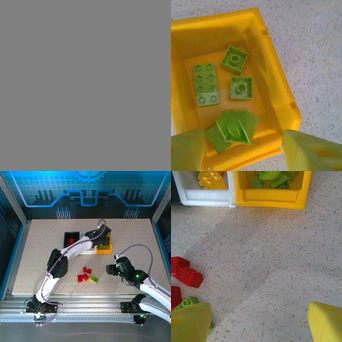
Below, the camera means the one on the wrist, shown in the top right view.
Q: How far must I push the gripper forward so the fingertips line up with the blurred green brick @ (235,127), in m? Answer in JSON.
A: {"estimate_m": 0.059}
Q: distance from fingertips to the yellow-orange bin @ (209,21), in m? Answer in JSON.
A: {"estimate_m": 0.127}
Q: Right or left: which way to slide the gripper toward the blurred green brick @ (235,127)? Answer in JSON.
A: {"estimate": "left"}
